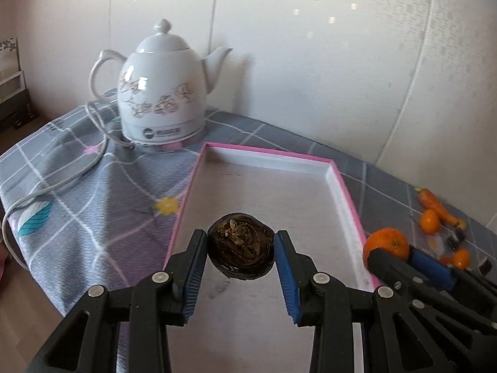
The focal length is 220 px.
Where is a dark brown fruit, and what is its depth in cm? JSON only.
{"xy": [240, 244], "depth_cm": 12.1}
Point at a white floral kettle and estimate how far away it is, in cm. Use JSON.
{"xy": [165, 84], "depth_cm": 27.0}
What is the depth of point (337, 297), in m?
0.07
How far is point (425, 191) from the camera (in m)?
0.29
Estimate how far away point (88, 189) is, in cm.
24.6
